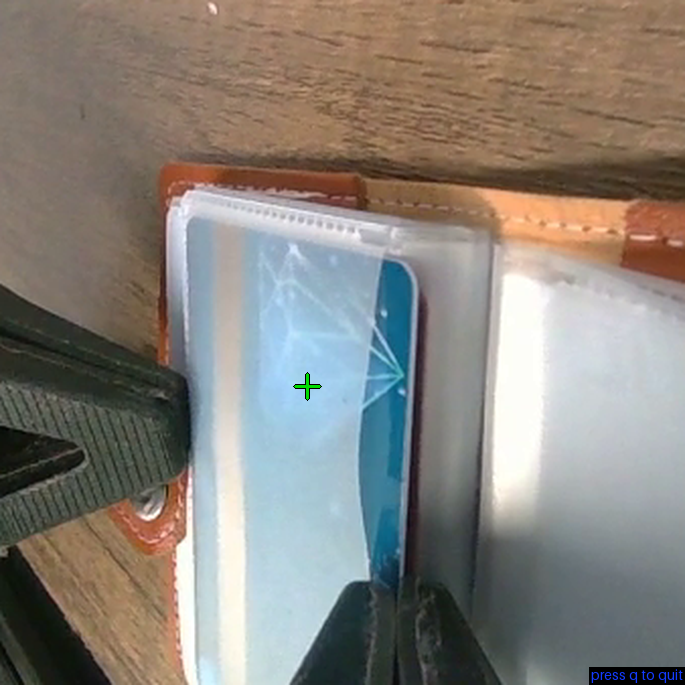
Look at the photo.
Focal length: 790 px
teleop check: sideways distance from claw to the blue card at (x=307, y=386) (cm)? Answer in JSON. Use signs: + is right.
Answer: {"right_cm": -1.2}
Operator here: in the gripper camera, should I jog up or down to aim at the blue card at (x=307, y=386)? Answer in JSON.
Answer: {"answer": "up"}
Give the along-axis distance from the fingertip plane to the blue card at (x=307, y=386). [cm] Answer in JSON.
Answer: {"answer_cm": 1.9}
